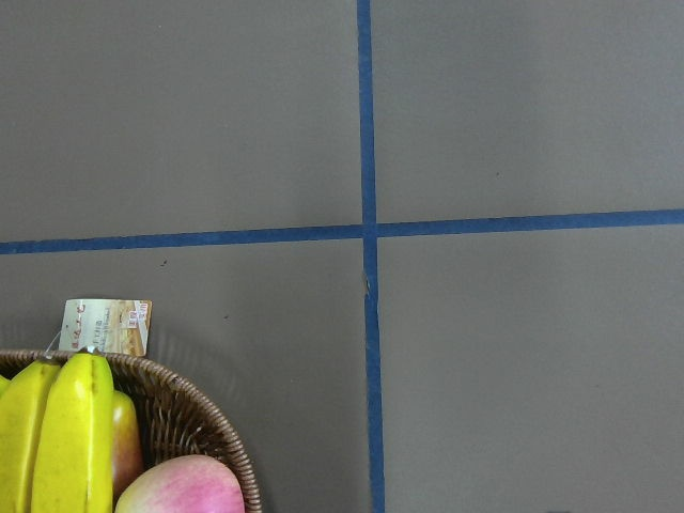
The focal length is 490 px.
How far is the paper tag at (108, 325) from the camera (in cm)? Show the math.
Physical span ≈ 6.9 cm
Edges: (64, 322), (149, 328)
Span in the image = √((149 − 64)² + (328 − 322)²) = 85 px
Distance from the camera = focal length × physical span ÷ span in the image = 490 × 6.9 ÷ 85 = 39.8 cm
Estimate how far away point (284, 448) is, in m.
0.358
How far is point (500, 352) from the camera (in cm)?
34.4
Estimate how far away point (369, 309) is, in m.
0.358
